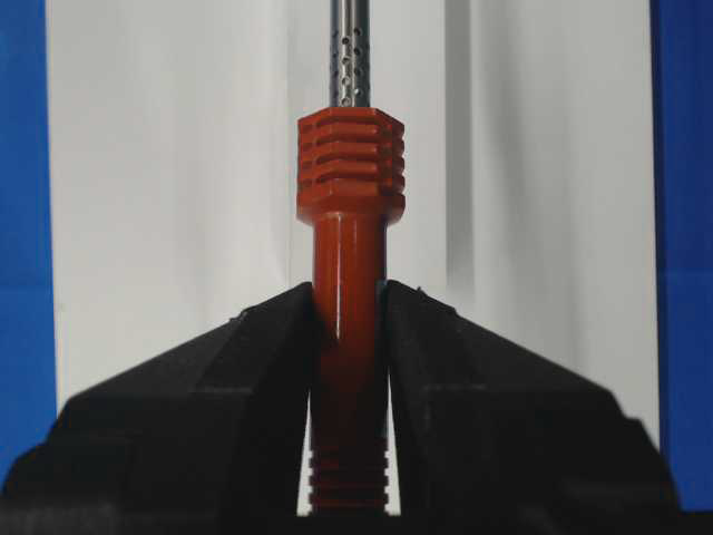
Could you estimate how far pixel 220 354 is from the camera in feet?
0.323

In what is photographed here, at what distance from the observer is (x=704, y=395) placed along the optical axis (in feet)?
0.926

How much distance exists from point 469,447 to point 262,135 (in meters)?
0.204

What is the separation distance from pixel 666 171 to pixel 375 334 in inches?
7.19

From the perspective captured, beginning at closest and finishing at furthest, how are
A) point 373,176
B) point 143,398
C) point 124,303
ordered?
1. point 143,398
2. point 373,176
3. point 124,303

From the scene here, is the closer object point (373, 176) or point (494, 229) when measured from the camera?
point (373, 176)

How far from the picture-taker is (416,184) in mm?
258

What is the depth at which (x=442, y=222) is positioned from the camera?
0.852 ft

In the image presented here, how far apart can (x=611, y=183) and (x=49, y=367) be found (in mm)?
217

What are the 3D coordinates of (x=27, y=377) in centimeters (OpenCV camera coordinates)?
(-11.7, 3.6, 26.0)

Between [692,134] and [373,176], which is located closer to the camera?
[373,176]

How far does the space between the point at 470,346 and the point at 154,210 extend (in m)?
0.182

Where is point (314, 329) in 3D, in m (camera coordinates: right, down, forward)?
(-0.008, 0.011, 0.150)

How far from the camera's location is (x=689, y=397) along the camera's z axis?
0.282m

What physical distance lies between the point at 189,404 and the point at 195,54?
207mm

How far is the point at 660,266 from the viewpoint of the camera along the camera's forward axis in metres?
0.282

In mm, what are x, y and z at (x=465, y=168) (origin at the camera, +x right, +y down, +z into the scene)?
(42, -40, 266)

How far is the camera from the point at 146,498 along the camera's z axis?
6.6 cm

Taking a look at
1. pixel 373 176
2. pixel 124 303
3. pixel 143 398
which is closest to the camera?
pixel 143 398

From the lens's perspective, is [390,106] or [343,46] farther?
[390,106]

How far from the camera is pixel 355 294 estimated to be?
5.90 inches

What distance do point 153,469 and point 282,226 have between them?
194 mm

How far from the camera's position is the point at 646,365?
0.271 metres
